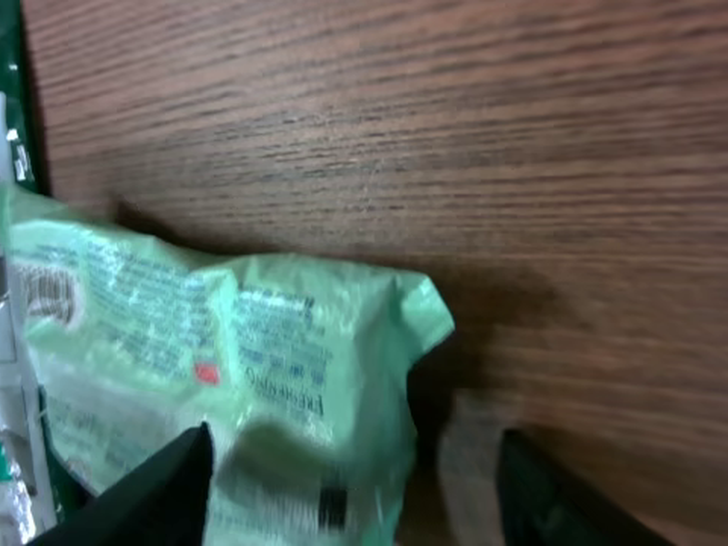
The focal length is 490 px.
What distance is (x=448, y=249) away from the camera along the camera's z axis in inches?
3.90

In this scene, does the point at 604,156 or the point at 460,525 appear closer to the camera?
the point at 604,156

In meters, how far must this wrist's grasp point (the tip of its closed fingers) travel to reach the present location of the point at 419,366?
0.023

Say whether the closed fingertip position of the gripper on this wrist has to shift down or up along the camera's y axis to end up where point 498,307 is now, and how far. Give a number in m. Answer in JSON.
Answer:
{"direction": "up", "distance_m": 0.028}

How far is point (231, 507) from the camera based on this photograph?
9.9 cm

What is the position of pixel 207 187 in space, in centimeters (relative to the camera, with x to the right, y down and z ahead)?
(-4.0, -2.2, 12.5)

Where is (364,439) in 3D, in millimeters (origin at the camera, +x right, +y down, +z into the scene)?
(0, 29, 87)

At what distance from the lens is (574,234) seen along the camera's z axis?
0.088 metres

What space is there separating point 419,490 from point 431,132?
0.078 m

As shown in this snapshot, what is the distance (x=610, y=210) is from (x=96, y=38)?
0.460 feet

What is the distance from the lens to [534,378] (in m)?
0.095

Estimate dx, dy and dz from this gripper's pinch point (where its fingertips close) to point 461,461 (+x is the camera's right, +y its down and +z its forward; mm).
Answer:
(23, 6, 10)

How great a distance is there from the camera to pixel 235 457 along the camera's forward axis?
0.318ft

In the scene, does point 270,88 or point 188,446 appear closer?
point 188,446

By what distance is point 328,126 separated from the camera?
0.107 m

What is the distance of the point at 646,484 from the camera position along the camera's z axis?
0.089 metres

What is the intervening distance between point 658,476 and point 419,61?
8.9 cm

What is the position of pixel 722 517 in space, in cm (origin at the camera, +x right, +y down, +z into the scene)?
(6.1, 4.2, 8.5)

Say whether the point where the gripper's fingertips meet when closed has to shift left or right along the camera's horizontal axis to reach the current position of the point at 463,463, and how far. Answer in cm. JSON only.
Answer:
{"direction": "right", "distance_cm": 2.3}

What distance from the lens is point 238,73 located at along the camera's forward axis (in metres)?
0.116

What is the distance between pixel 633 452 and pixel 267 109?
0.103 m

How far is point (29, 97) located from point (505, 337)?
0.525ft

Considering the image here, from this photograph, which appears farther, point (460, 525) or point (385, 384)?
point (460, 525)

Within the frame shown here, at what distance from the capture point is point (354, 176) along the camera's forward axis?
0.348ft

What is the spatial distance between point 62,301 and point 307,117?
0.251 feet
